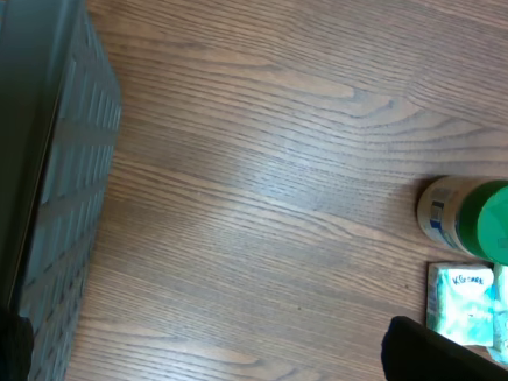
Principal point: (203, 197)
how far is the bottle from the camera along each axis (x right, y up, z backward)? give three numbers in cm.
22.1, -1.6, -28.5
